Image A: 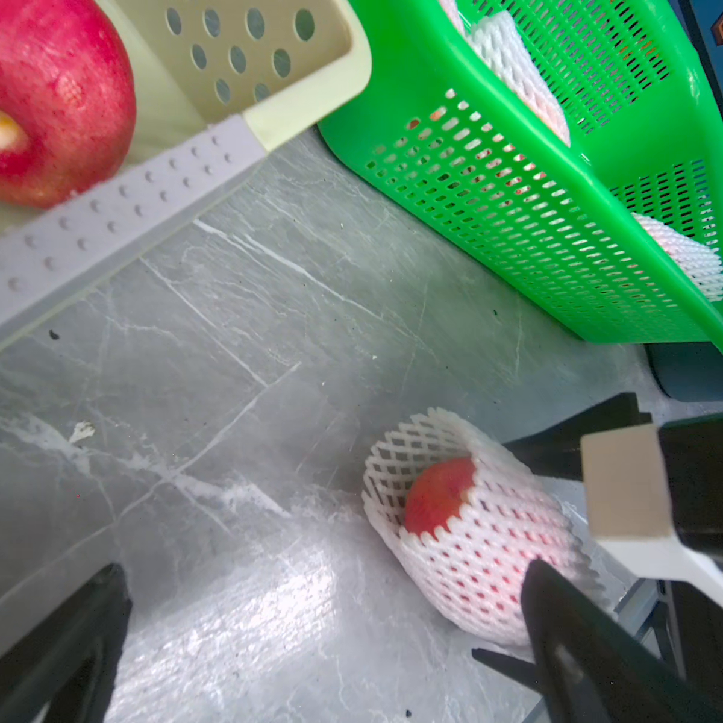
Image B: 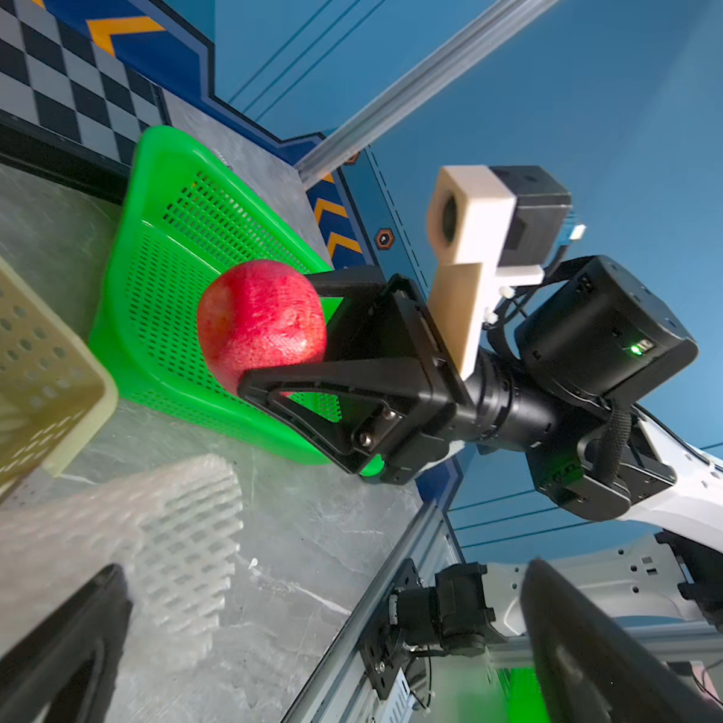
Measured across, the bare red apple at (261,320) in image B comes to six centimetres.
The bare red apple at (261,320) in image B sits seventeen centimetres from the camera.
